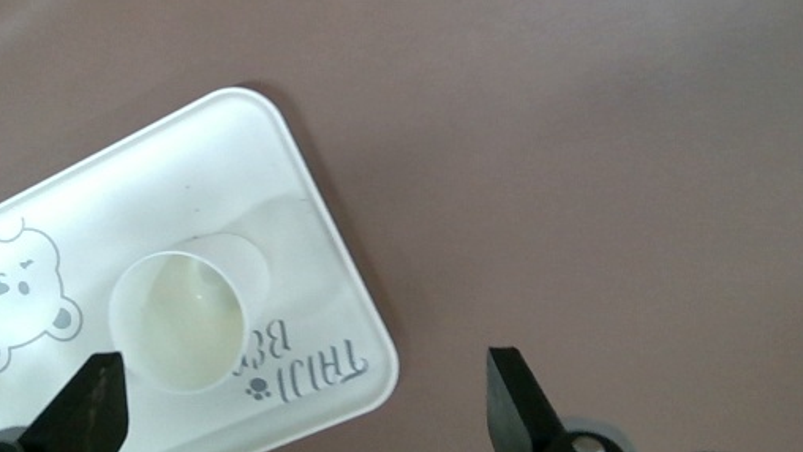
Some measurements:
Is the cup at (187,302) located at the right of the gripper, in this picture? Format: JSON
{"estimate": false}
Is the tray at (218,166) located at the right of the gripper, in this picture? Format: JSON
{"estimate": false}
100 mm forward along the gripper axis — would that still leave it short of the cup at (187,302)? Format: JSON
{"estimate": true}
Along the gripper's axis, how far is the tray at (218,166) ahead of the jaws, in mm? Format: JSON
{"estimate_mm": 230}
